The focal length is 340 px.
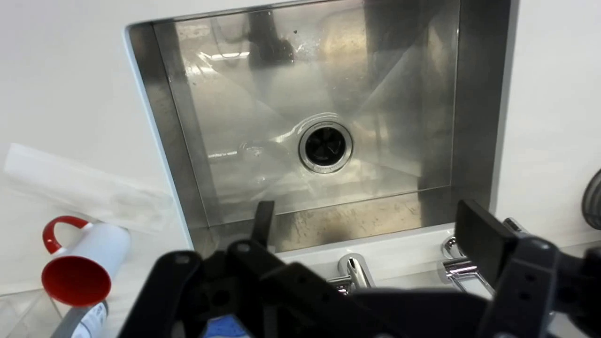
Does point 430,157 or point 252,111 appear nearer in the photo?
point 252,111

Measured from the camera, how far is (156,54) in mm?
594

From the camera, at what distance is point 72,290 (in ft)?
1.640

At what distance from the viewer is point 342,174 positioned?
78.4 cm

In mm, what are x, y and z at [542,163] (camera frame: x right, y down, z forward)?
(425, -14, 613)

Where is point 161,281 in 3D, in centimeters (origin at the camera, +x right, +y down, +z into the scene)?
(-4.0, 3.1, 9.8)

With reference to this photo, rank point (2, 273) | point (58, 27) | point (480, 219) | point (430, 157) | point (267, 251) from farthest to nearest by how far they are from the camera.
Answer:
point (430, 157) → point (2, 273) → point (58, 27) → point (480, 219) → point (267, 251)

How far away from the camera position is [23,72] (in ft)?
1.530

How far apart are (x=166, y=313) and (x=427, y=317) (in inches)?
2.57

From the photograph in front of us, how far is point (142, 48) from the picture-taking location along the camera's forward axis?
1.723 ft

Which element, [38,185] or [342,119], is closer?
[38,185]

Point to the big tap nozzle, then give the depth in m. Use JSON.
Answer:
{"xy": [357, 269], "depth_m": 0.623}

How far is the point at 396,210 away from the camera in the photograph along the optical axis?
0.771 m

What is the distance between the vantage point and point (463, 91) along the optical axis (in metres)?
0.705

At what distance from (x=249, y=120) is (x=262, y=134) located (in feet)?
0.133

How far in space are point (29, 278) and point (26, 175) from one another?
7.82 inches

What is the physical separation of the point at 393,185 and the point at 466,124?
0.203 metres

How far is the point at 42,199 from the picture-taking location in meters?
0.537
